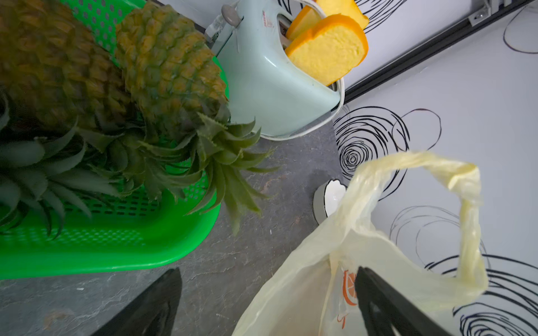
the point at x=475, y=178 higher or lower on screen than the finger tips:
higher
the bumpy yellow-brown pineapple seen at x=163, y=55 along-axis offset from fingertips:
0.132m
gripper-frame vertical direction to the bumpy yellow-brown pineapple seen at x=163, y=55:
up
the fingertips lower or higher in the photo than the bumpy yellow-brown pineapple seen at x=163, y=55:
lower
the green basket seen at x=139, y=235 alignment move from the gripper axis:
0.143m left; 0.067m down
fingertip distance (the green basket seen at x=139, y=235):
0.184m
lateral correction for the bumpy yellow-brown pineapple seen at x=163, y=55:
left
